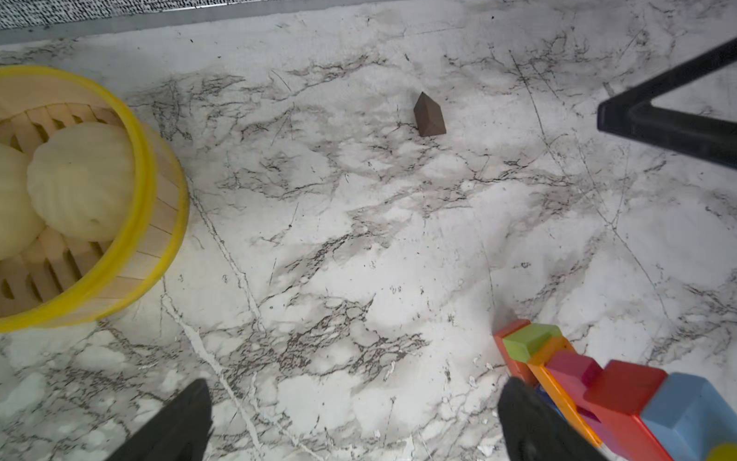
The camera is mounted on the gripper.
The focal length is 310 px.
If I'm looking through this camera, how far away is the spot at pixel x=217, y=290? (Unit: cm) 24.6
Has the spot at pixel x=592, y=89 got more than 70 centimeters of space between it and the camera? No.
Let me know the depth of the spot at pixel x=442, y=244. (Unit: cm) 28.3
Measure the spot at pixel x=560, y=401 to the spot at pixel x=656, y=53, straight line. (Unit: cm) 38.3
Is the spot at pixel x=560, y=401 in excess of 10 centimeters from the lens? Yes.
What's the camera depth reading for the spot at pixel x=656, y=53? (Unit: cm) 36.2
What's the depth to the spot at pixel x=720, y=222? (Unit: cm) 33.1
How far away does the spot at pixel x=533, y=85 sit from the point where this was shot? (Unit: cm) 33.0
